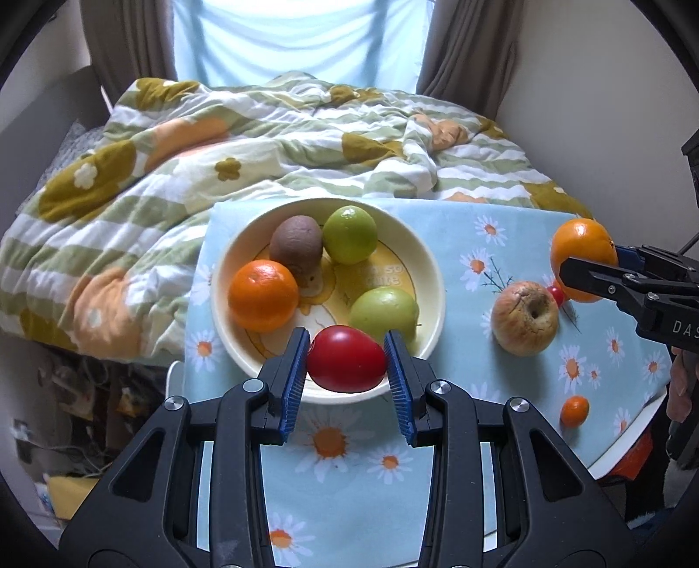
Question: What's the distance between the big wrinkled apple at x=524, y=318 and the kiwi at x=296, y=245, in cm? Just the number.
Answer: 21.0

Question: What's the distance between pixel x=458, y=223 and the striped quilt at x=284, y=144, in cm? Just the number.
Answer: 49.9

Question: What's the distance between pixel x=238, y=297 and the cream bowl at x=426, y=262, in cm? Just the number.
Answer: 16.6

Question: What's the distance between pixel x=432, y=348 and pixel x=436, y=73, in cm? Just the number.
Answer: 143.4

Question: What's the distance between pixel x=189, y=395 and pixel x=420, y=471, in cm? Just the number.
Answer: 19.8

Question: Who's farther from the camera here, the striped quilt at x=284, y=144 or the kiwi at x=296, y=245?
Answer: striped quilt

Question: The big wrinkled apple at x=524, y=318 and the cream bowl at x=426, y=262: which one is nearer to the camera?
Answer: big wrinkled apple

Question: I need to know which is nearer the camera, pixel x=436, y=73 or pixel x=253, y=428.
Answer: pixel x=253, y=428

